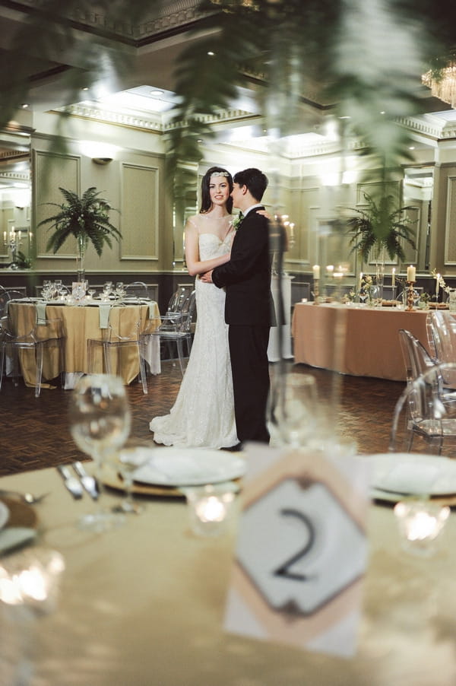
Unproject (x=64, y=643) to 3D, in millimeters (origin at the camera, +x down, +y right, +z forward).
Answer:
(270, -147, 609)

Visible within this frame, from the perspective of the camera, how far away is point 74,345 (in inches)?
236

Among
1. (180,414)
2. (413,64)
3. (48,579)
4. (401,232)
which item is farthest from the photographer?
(180,414)

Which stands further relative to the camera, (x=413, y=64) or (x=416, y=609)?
(x=416, y=609)

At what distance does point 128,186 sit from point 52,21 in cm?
64

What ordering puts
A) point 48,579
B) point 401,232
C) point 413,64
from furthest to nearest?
1. point 48,579
2. point 401,232
3. point 413,64

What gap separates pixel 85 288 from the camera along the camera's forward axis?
6.17m

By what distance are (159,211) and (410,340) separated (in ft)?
9.73

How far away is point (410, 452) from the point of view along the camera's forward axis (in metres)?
3.93

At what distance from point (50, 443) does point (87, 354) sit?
1784mm

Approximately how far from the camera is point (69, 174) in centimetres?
56

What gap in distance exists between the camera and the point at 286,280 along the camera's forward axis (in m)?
0.71

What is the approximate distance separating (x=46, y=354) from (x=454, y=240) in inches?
240

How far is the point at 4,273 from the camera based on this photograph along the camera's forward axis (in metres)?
7.46

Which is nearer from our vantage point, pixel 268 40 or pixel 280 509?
pixel 268 40

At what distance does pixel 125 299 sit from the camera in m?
6.87

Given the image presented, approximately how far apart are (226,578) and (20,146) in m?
0.48

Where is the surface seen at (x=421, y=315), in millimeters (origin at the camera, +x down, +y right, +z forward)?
(-258, 1797, 6289)

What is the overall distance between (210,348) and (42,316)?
240 centimetres

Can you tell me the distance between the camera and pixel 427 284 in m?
9.61

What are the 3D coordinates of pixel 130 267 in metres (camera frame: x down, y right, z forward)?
(-1.03, -1.33, 9.22)

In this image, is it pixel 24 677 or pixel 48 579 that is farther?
pixel 48 579

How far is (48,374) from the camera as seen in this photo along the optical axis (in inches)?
247
